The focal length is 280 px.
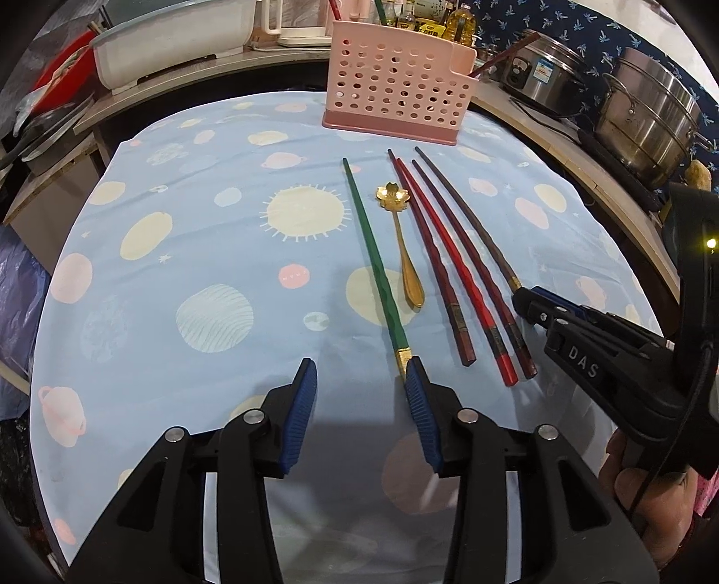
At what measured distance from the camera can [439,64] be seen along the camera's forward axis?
0.751 ft

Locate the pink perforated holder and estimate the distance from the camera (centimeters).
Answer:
(396, 90), 26.2 centimeters

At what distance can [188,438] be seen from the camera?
64mm

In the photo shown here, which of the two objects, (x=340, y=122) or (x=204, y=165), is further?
(x=340, y=122)

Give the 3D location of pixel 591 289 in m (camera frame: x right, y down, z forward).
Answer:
(0.236, -0.003, 0.209)

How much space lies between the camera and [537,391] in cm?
14.4

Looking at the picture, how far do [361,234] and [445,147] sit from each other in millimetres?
213

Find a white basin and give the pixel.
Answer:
[170, 40]

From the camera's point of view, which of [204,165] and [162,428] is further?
[204,165]

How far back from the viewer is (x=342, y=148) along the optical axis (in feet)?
0.888

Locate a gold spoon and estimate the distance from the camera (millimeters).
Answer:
(399,234), 204 millimeters

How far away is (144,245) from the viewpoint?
16.7 centimetres

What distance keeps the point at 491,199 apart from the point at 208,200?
27.2 cm

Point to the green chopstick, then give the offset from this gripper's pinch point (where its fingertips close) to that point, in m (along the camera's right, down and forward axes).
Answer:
[372,256], offset (0.009, -0.059, 0.056)

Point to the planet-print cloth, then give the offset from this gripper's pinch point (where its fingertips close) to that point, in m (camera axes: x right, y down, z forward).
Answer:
(202, 251), offset (-0.111, -0.063, 0.041)

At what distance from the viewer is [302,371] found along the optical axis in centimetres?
10.7

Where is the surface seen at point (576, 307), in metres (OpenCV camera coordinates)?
(0.145, 0.010, 0.144)

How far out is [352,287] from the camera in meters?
0.171

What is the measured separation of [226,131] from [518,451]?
396 mm

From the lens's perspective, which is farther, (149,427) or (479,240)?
(479,240)

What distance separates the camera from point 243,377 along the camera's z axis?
0.429ft

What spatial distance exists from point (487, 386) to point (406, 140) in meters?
0.291
